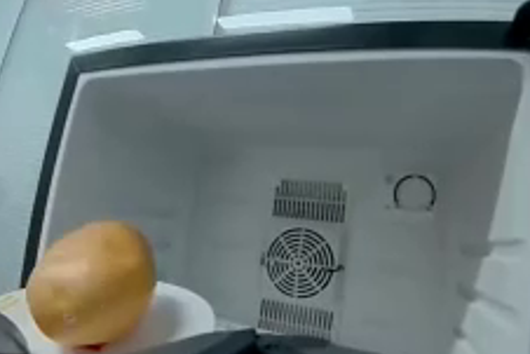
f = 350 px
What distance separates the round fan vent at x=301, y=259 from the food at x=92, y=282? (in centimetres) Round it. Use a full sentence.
The direct distance between the round fan vent at x=301, y=259 and the food at x=92, y=282 works out to 28 cm.
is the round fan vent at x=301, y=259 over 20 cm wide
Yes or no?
No.
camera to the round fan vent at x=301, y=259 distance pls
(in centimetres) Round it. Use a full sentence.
From the lens, the round fan vent at x=301, y=259 is about 40 cm away.
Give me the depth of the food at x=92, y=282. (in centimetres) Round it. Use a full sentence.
The food at x=92, y=282 appears at a camera distance of 16 cm.
